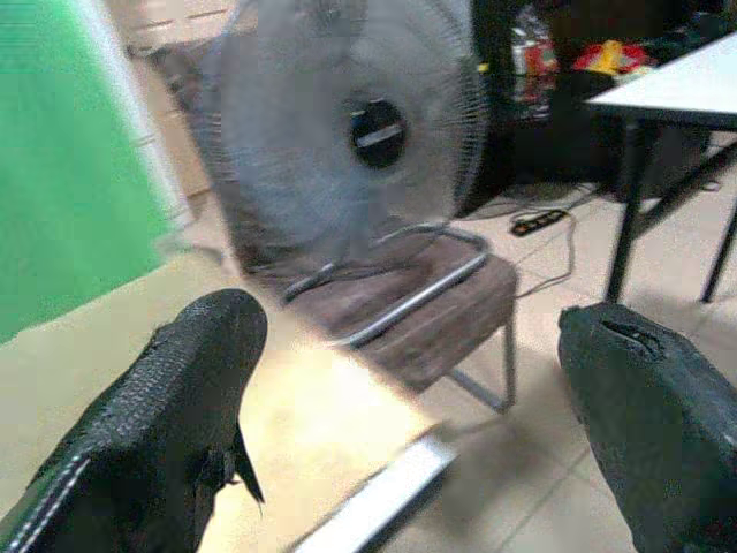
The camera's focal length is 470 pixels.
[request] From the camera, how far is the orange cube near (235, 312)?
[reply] not found
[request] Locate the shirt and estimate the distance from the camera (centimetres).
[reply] shirt not visible
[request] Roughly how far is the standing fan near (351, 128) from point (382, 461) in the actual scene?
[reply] 49.9 centimetres
